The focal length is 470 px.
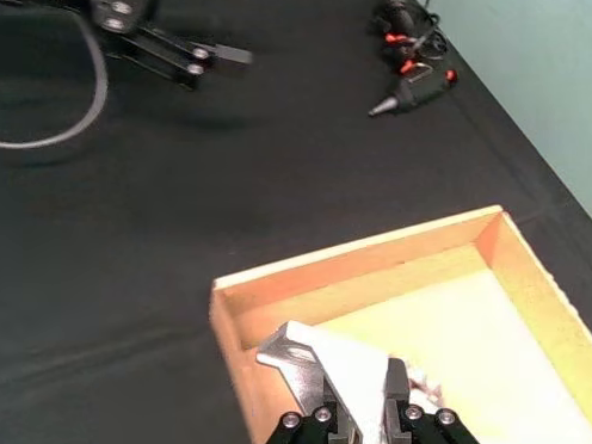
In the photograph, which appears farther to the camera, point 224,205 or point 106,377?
point 224,205

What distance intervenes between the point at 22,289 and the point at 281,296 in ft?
0.45

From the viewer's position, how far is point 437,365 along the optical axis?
281 mm

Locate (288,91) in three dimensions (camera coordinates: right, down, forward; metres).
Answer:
(-0.006, -0.109, 0.388)

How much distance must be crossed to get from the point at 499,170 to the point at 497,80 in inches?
18.22

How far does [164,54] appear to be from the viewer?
241mm

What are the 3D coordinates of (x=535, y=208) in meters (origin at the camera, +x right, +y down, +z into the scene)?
(0.200, -0.011, 0.380)

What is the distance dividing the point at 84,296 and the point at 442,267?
0.22 meters

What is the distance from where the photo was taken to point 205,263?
28.6 cm

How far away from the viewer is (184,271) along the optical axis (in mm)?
280

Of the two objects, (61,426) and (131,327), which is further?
(131,327)

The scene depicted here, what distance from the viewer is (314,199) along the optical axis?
0.33m

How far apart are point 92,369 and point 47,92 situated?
7.70 inches

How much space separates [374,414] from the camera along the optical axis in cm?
14.2

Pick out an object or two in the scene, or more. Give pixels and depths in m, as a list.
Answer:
- angle iron (307,356): 0.162 m

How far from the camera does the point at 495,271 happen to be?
32.6cm

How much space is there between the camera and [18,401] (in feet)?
0.74

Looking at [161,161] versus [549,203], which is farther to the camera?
[549,203]
